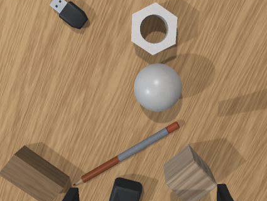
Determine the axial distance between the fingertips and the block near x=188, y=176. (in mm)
roughly 70 mm
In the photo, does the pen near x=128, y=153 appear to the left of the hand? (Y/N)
Y
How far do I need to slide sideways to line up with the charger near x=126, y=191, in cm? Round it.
3 cm to the left
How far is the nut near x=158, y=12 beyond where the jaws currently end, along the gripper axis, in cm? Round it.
roughly 8 cm
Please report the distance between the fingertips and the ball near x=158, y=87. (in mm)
roughly 80 mm
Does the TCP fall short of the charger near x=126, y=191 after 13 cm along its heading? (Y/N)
N
